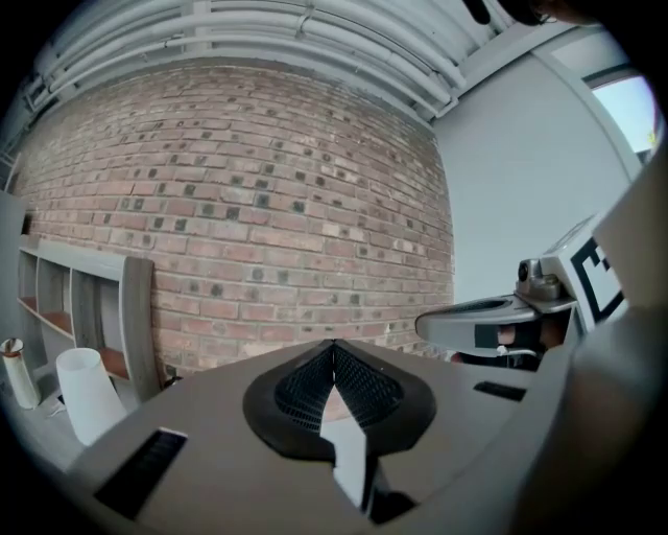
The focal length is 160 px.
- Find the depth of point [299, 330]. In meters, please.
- 0.478 m, roughly.
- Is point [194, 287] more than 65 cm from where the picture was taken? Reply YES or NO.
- NO
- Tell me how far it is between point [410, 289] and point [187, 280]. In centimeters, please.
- About 83.9 cm.
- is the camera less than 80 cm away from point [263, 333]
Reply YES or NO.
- YES
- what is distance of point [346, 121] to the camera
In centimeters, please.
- Looks like 60.9 cm.
